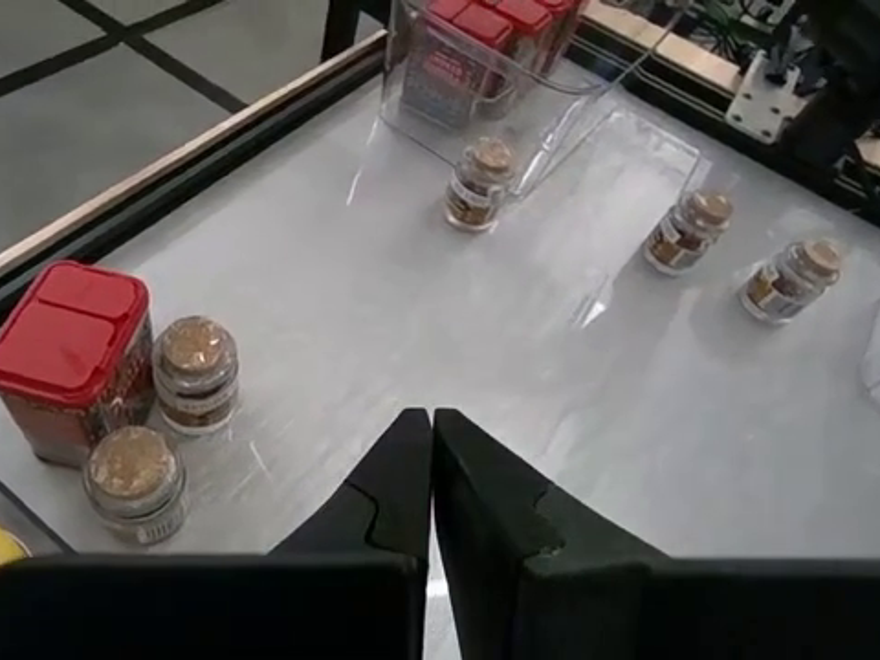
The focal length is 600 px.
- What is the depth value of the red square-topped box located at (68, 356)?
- 23.6 centimeters
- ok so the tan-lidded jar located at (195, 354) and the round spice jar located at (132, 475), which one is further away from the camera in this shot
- The tan-lidded jar
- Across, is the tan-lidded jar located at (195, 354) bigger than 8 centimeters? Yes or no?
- No
